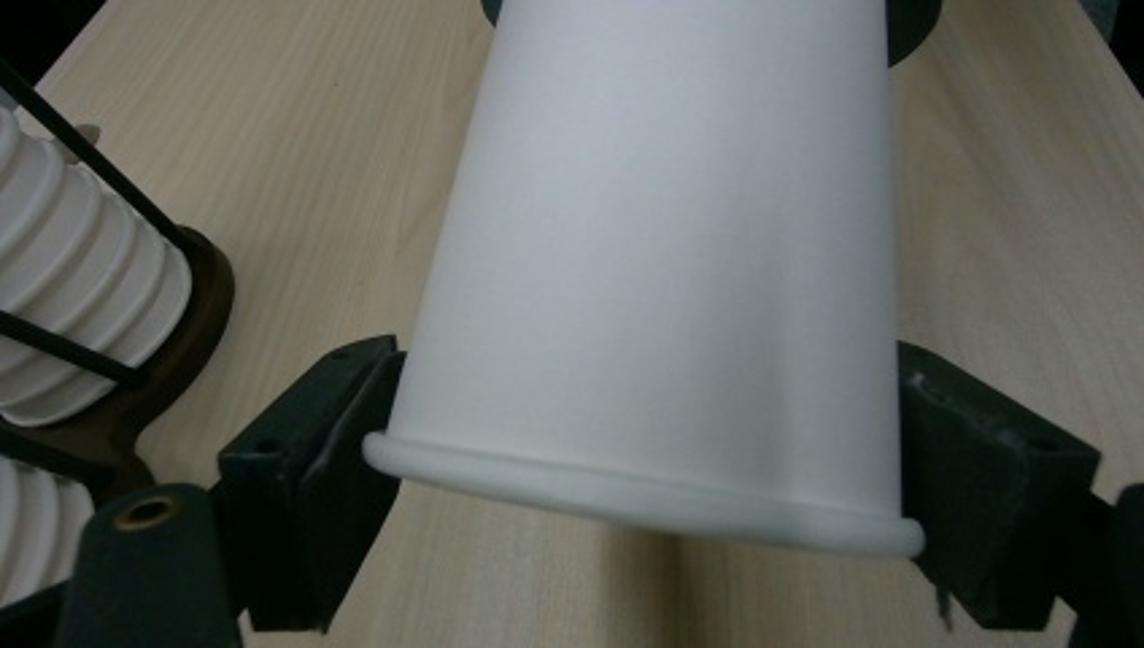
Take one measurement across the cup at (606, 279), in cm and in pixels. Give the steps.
True size ≈ 5.9 cm
Opposite edges: (430, 279), (894, 279)
Size in the image = 894 - 430 = 464 px
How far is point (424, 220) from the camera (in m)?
0.234
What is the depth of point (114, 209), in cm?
20.6
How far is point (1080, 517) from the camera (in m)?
0.061
